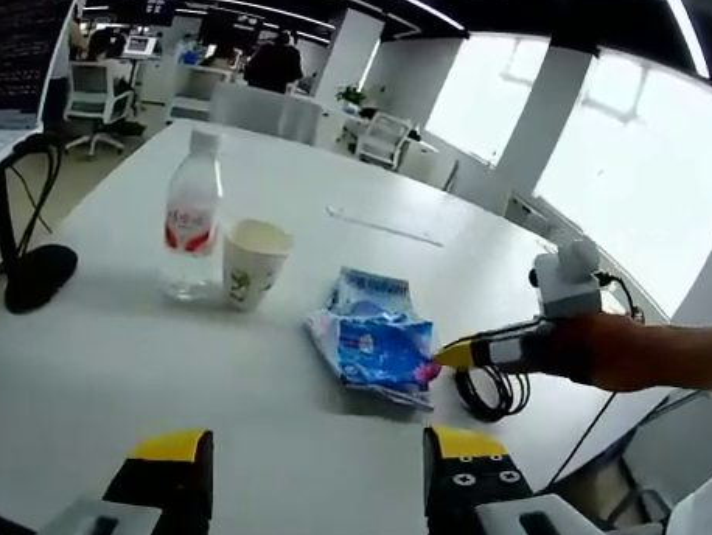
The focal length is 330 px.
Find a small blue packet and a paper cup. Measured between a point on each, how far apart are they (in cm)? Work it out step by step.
Small blue packet: pixel (369, 333), depth ≈ 35.2 cm
Paper cup: pixel (249, 276), depth ≈ 31.6 cm
Gap in the image plane ≈ 13.7 cm
Depth gap = 35.2 − 31.6 = 3.6 cm
Distance = √(gap in the image plane² + depth gap²) = √(13.7² + 3.6²) = 14.2 cm
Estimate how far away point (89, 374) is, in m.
0.22
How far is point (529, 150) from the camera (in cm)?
258.3
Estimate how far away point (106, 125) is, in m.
2.34
